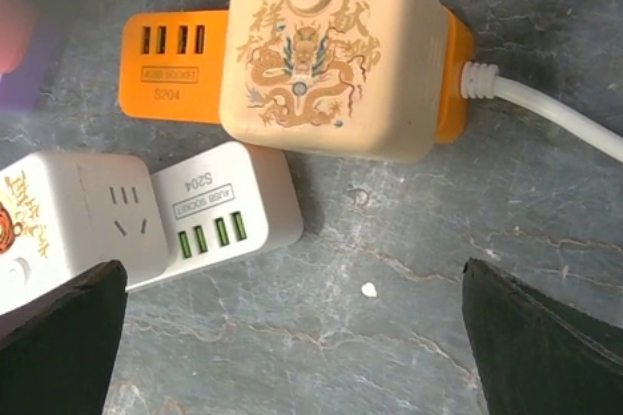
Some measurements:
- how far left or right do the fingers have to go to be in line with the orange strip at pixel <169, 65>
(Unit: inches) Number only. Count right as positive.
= -2.3
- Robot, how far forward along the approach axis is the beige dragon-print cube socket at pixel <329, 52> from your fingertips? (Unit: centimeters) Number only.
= 5.3
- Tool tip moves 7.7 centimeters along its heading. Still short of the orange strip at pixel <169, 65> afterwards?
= yes
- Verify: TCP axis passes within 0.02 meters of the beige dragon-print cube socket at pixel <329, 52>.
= no
